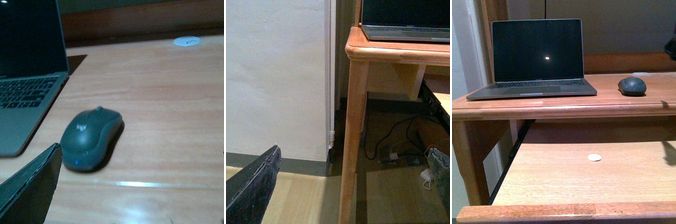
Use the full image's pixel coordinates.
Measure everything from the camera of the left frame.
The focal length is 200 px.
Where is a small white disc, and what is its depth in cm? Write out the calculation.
Location: (187, 41)
Edge pixels: (173, 41), (201, 41)
Size in pixels = 201 - 173 = 28 px
Real size ~ 7.0 cm
Distance = focal length * real size / size in pixels = 200 * 7.0 / 28 = 50.0 cm
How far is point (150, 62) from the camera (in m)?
0.445
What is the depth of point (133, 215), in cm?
17.7
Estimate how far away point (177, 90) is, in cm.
34.0
